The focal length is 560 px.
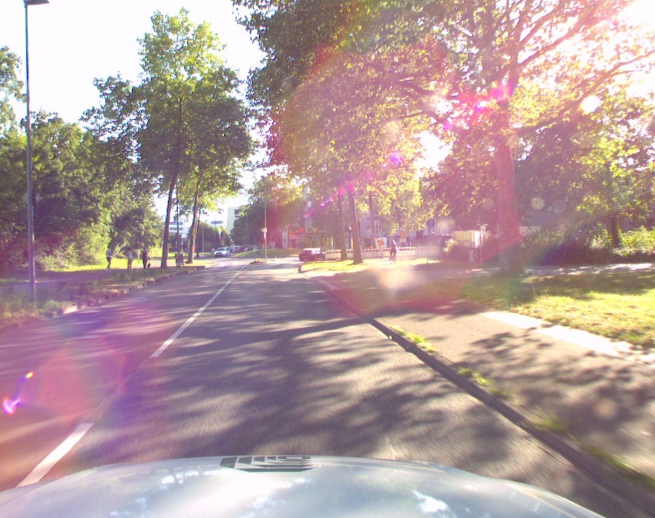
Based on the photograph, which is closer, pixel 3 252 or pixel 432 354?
pixel 432 354

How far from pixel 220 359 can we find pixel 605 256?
29193 mm

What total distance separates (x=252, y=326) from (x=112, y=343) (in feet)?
9.15

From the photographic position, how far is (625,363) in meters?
7.20

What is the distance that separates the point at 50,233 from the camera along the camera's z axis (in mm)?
41249

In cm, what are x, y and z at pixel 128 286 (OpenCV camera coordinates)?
(-798, 108, 2116)

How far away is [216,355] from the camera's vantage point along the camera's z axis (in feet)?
25.2

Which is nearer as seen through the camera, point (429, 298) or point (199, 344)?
point (199, 344)

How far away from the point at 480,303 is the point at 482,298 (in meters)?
0.83

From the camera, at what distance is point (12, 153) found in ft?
135

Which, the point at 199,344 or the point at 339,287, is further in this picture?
the point at 339,287

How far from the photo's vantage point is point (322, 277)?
27.7 meters

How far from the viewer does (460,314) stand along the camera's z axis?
1208 cm

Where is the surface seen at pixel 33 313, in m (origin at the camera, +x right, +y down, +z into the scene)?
(-6.94, 1.27, 12.25)

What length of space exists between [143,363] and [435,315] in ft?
21.5

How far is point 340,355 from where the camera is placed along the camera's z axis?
7.88 m

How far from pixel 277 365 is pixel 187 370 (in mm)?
1134

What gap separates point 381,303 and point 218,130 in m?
23.2

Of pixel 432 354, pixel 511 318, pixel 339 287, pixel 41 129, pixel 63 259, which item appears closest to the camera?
pixel 432 354

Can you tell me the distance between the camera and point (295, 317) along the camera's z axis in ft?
40.0

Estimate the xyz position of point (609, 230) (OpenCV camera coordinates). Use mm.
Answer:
(18256, -1918, 39681)

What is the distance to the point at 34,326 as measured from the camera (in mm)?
10542

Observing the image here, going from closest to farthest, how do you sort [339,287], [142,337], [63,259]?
[142,337]
[339,287]
[63,259]
